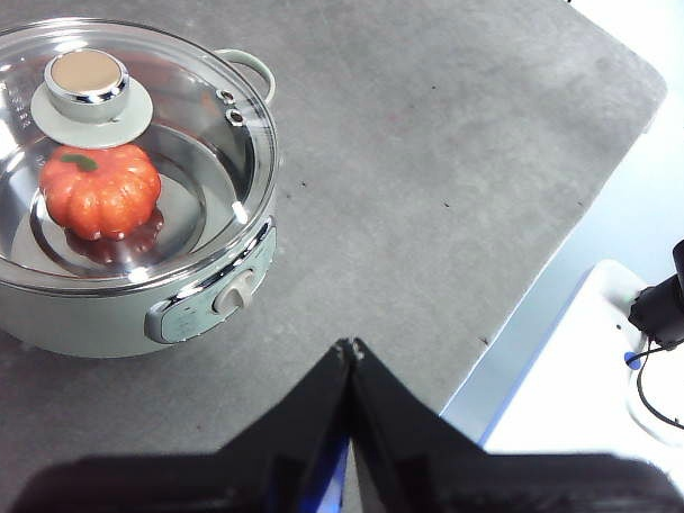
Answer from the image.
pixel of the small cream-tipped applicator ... not in frame
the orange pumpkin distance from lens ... 36.4 centimeters
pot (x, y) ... x=206, y=309
